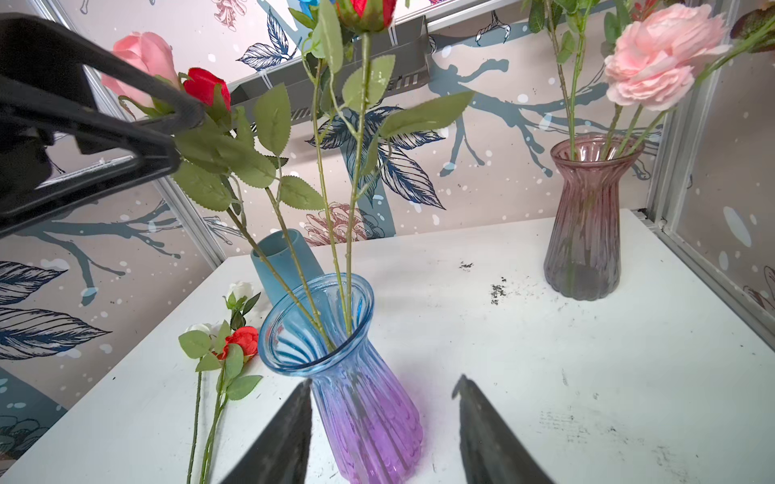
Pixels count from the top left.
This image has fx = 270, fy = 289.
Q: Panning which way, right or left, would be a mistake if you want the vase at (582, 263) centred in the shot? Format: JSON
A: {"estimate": "left"}
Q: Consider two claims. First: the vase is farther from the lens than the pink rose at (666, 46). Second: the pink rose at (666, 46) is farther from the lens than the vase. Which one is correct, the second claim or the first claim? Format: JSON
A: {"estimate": "the first claim"}
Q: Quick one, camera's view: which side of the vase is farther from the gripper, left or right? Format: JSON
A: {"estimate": "right"}
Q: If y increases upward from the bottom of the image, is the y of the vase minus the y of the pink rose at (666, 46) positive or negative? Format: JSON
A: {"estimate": "negative"}
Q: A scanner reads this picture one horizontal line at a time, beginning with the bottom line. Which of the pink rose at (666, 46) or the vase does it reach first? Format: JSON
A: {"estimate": "the vase"}
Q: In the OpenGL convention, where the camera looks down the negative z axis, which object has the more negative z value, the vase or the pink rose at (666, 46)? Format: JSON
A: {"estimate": "the vase"}
